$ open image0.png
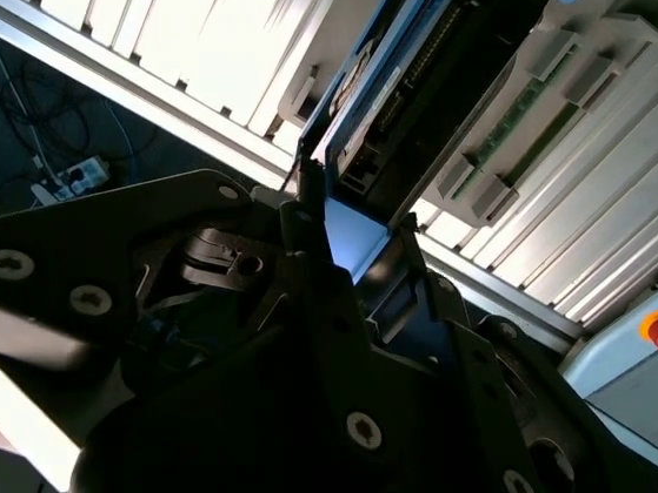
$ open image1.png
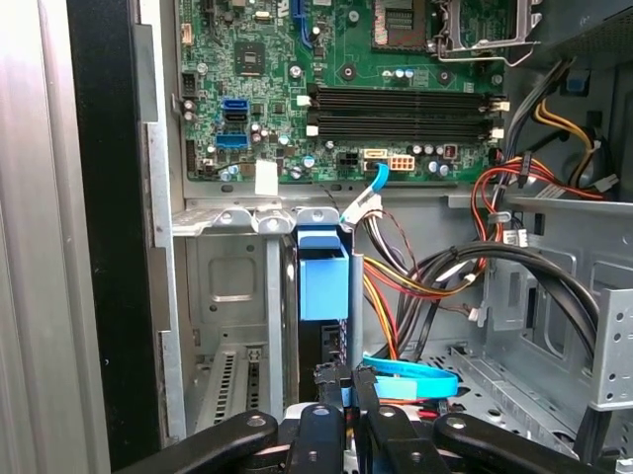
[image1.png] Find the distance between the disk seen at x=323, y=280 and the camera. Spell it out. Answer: Sixteen centimetres
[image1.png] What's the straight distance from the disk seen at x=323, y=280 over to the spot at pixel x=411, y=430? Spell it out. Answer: Seven centimetres
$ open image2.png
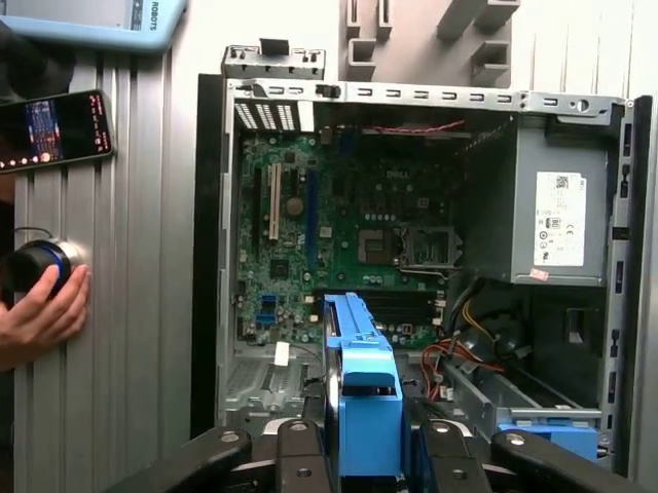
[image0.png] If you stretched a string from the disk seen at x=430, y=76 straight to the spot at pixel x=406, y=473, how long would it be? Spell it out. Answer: Ten centimetres
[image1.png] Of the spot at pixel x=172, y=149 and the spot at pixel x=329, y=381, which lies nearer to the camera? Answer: The spot at pixel x=329, y=381
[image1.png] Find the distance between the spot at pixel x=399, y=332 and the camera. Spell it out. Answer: Twenty-seven centimetres
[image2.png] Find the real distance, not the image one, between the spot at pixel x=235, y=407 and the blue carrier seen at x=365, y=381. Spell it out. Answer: Twenty-four centimetres
